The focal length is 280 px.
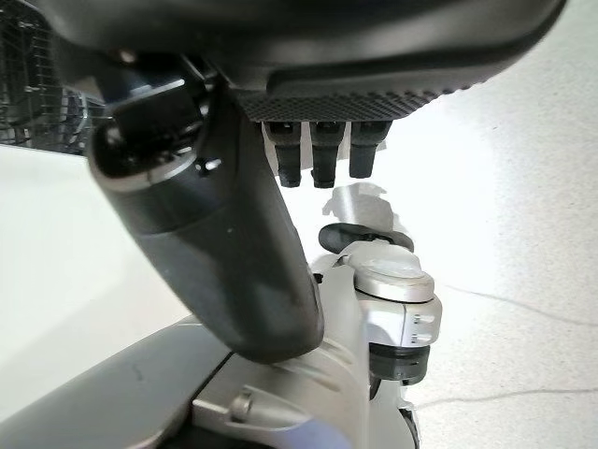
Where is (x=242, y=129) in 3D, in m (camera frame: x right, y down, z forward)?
(-0.010, -0.020, 0.055)

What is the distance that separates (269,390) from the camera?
8.4 centimetres

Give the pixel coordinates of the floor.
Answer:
(523,188)

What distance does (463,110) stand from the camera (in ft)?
1.83

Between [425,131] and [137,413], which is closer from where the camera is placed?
[137,413]

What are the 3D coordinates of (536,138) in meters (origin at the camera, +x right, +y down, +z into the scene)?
(0.453, -0.176, 0.529)

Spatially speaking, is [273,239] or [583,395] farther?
[583,395]

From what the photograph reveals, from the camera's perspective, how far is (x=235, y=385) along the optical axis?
3.26 inches

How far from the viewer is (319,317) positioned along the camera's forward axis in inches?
3.93

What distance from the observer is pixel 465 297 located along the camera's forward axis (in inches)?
23.18

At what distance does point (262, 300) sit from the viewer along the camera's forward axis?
71 mm

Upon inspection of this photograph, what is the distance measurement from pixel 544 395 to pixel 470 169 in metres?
0.48

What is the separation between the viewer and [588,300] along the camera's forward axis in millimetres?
531

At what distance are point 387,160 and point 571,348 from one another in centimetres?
52.0

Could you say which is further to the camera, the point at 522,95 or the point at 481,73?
the point at 522,95

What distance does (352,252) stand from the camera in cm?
31.2

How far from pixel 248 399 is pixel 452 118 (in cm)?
64.5

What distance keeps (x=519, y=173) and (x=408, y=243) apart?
0.793 feet
